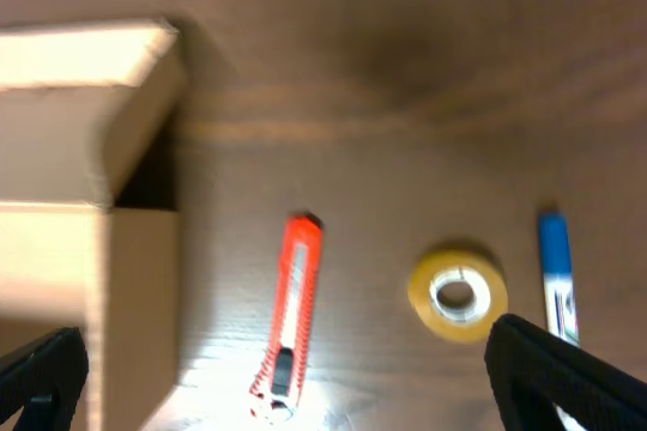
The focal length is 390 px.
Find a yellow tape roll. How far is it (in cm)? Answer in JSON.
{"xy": [461, 323], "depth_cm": 24.5}
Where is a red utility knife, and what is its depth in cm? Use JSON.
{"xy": [276, 389], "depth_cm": 27.1}
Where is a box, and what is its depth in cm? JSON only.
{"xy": [23, 261], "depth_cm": 30.6}
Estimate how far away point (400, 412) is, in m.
0.27
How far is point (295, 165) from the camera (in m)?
0.28
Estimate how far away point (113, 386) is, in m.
0.20
